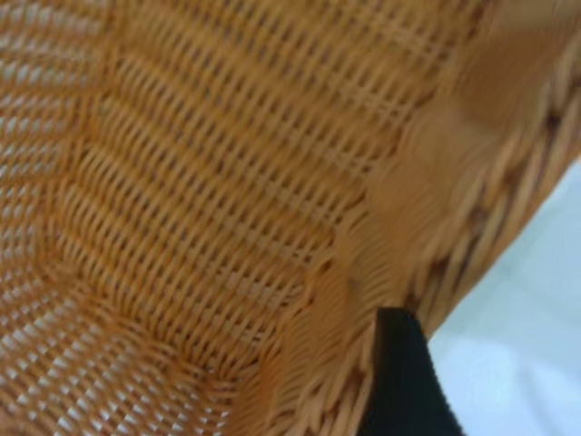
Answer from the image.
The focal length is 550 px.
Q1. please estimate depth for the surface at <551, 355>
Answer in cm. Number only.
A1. 23.9

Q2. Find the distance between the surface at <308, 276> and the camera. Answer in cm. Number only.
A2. 24.1

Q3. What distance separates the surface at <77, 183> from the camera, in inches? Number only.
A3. 10.5

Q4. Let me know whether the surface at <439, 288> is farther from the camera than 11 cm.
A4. Yep

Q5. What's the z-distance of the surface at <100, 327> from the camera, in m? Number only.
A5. 0.271

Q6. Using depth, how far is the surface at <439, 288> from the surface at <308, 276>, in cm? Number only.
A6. 10.7

